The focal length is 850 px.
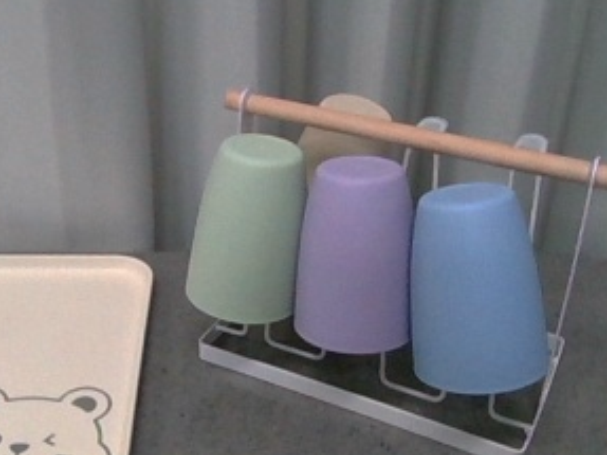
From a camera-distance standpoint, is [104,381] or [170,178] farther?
[170,178]

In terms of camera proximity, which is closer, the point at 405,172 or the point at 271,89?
the point at 405,172

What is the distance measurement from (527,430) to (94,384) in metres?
0.287

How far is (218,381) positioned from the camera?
23.10 inches

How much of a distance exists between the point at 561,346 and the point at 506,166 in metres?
0.158

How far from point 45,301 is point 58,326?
0.039m

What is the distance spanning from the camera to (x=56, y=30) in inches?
24.71

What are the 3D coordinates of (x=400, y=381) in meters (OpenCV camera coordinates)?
(0.064, 0.104, 0.575)

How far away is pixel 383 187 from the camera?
1.646ft

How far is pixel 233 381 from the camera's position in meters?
0.588

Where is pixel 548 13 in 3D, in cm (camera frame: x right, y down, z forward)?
(18.8, -16.5, 68.1)

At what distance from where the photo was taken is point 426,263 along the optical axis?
49.2cm

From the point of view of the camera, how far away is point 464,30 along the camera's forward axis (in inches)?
27.86

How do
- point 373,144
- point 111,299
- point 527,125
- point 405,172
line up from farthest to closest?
point 527,125
point 111,299
point 373,144
point 405,172

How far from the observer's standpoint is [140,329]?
2.053 ft

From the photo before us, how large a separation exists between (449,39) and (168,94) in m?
0.237

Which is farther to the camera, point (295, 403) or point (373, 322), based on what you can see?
point (295, 403)

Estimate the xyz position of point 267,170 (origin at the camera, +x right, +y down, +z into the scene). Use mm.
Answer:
(-23, -35, 519)

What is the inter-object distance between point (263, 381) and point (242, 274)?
0.096m

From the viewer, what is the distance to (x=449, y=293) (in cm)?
48.6

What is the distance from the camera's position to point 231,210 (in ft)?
1.735

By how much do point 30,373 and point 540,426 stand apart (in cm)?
34.9

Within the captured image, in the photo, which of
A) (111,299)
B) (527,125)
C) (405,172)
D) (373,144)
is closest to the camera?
(405,172)
